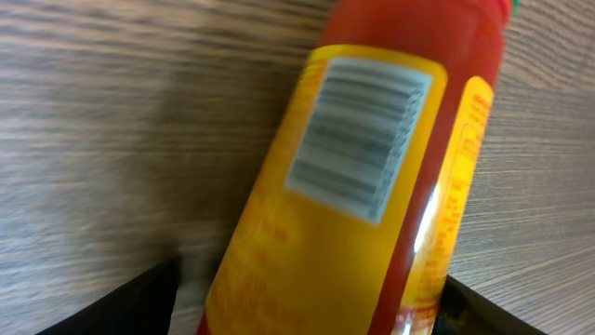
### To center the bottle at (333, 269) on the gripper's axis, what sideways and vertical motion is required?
Right 0.9 cm, up 2.5 cm.

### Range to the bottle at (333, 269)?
6.4 cm.

